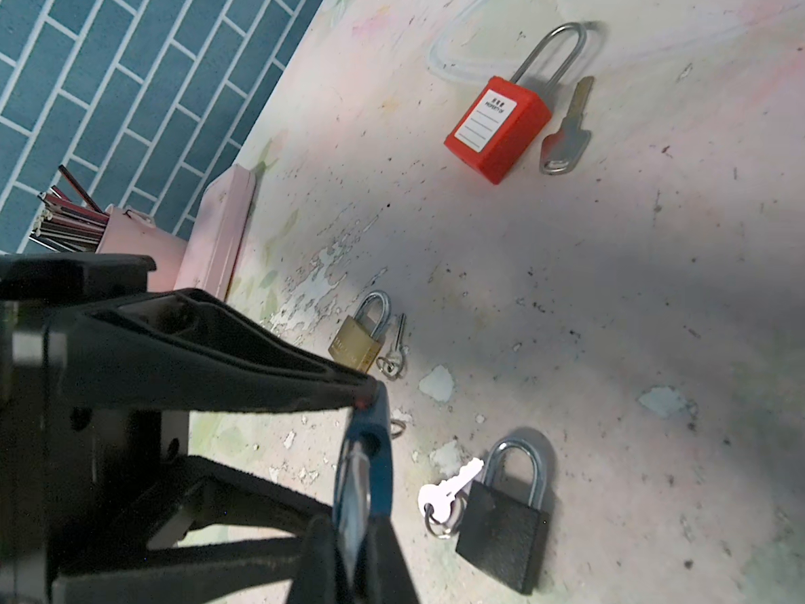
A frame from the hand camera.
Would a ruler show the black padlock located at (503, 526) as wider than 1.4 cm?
Yes.
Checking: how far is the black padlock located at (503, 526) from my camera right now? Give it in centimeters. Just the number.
17.9
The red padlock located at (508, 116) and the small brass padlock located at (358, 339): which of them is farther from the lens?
small brass padlock
